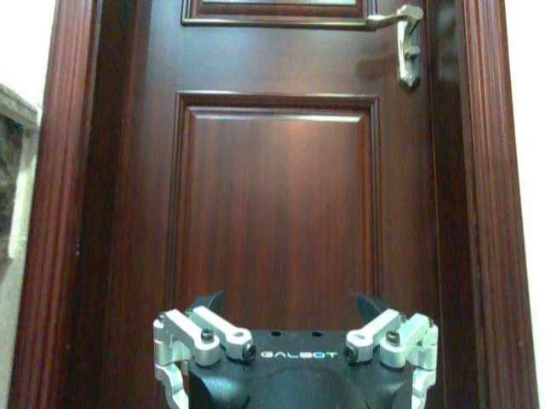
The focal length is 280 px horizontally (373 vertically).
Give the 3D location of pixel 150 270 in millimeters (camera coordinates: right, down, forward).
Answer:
(-255, 94, 562)

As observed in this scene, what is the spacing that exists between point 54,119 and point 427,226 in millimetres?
720

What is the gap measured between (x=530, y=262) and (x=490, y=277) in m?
0.077

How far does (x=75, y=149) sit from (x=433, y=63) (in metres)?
0.708

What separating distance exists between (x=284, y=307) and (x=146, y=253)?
11.54 inches

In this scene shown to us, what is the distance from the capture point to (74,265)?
0.474 meters

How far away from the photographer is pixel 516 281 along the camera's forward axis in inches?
17.53

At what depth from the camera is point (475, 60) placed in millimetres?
498

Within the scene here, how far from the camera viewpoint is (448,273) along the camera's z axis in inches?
20.74

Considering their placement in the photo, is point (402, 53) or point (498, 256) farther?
point (402, 53)

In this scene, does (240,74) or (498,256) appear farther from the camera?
(240,74)

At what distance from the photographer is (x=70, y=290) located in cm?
46.7

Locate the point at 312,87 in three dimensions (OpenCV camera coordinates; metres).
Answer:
(0.077, -0.198, 0.609)

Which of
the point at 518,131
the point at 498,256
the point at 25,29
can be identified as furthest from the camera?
the point at 25,29

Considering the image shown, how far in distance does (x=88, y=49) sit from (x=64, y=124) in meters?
0.113

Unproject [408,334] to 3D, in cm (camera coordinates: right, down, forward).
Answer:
(6.4, 4.6, 13.5)

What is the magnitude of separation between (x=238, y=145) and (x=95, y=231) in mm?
299

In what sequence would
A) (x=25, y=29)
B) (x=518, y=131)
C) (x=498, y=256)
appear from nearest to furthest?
(x=498, y=256), (x=518, y=131), (x=25, y=29)

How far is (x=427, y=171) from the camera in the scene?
1.924 feet

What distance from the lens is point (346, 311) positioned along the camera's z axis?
561mm

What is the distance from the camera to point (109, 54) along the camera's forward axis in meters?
0.548

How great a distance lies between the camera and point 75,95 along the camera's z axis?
19.35 inches
